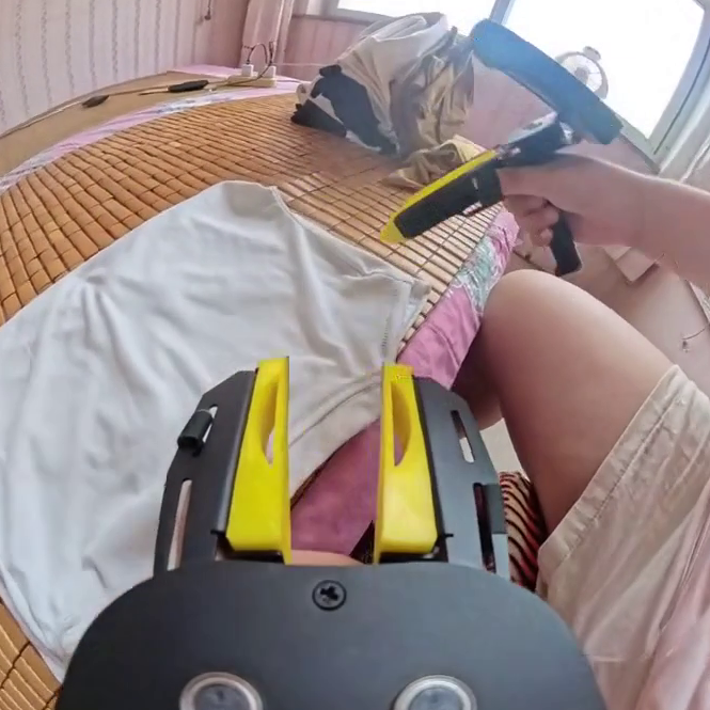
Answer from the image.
farther of the point at (129, 201) and the point at (328, 381): point at (129, 201)
estimated 3D distance, the point at (525, 182) to the point at (140, 396) (mm): 351
the point at (546, 563) depth (from camera) (mm): 189
the point at (225, 408) camera distance (mm): 91
distance from camera to the point at (278, 145) (mm): 538
distance the point at (129, 201) to the point at (225, 408) (mm): 475
the point at (525, 182) distance from viewpoint (mm): 196
camera depth of the point at (140, 396) (mm): 201
